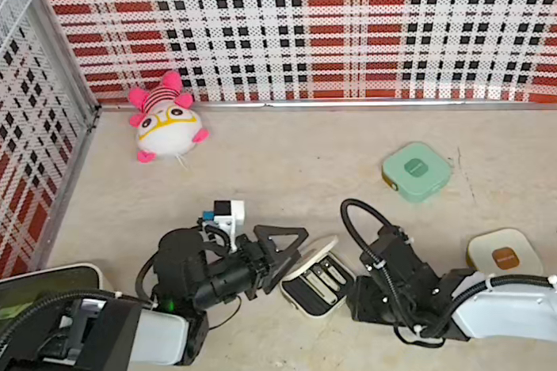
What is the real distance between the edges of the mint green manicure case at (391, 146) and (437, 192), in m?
0.13
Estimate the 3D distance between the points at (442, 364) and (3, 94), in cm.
84.9
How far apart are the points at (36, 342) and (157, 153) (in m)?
0.64
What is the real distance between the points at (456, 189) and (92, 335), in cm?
74.5
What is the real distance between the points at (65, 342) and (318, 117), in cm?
77.3
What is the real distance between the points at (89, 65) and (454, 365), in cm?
90.9
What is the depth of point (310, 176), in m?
1.11
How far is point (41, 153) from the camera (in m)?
1.10
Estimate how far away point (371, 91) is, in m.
1.29
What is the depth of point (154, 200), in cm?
110.2
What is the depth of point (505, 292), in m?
0.62
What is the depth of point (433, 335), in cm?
67.6
